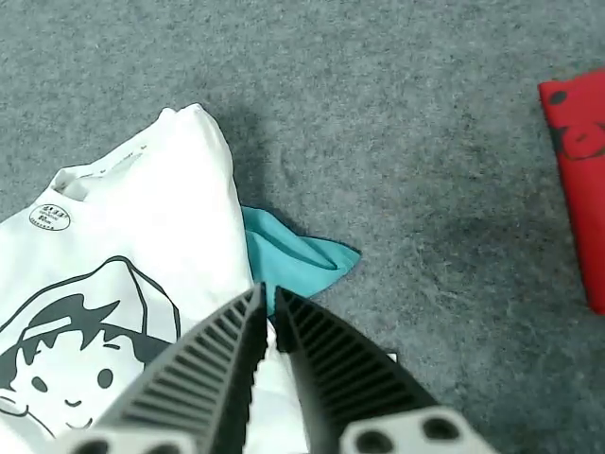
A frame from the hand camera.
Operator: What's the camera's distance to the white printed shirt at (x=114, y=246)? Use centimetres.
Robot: 29.2 centimetres
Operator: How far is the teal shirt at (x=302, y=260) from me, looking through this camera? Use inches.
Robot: 11.6 inches
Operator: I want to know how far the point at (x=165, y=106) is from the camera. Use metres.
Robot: 0.368 metres
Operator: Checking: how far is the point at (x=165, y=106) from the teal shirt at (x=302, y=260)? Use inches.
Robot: 7.4 inches
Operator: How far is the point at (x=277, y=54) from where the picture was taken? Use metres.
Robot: 0.355 metres
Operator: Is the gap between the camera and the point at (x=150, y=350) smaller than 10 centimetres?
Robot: no
